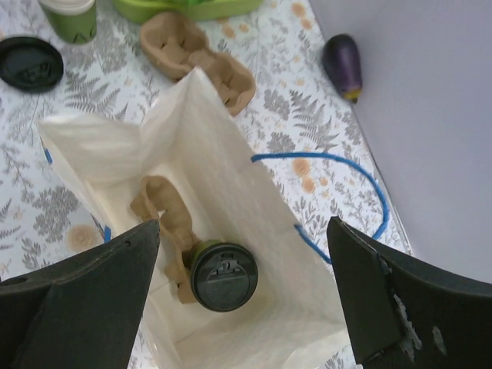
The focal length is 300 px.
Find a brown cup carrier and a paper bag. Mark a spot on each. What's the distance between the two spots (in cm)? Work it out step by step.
Brown cup carrier: at (174, 45), depth ≈ 55.5 cm
Paper bag: at (187, 141), depth ≈ 40.4 cm
Offset across the image ≈ 20.8 cm
Depth offset = 55.5 - 40.4 = 15.1 cm
Straight-line distance = √(offset across the image² + depth offset²) = √(20.8² + 15.1²) = 25.7 cm
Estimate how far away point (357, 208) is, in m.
0.64
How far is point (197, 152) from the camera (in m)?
0.39
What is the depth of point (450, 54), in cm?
50.3
